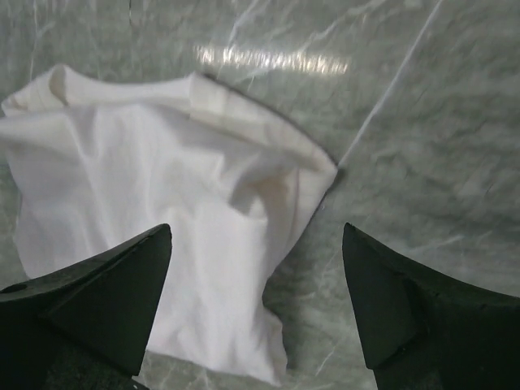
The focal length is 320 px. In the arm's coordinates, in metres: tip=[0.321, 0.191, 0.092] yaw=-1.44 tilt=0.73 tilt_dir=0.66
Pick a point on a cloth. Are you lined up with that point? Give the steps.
Cloth: at (110, 162)
Spot straight below the gripper: (303, 196)
Error right in the picture ≈ -0.162 m
Error up in the picture ≈ 0.014 m
Picture right, in the arm's axes = (cos(yaw), sin(yaw)) = (cos(-1.44), sin(-1.44)) = (0.130, -0.991)
Picture up, in the arm's axes = (-sin(yaw), cos(yaw)) = (0.991, 0.130)
Move = error right × picture right + error up × picture up = -0.162 × (0.130, -0.991) + 0.014 × (0.991, 0.130) = (-0.007, 0.162) m
New position = tip + move = (0.321, 0.191) + (-0.007, 0.162) = (0.314, 0.353) m
Distance to move = √((-0.007)² + 0.162²) = 0.162 m
Lined up (within 0.02 m)? 0.162 ≥ 0.02, so no
